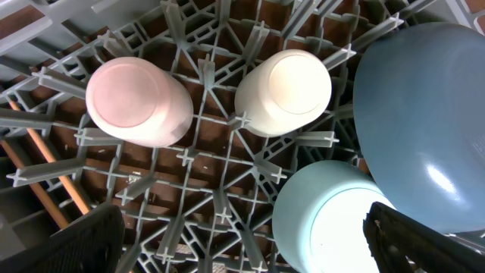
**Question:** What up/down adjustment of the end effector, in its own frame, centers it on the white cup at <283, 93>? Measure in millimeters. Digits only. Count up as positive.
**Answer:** +25

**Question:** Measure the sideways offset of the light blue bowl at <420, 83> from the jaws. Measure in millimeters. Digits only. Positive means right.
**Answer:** +137

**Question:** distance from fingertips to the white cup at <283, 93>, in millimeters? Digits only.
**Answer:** 109

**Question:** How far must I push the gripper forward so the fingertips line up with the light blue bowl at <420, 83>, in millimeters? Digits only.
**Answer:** 115

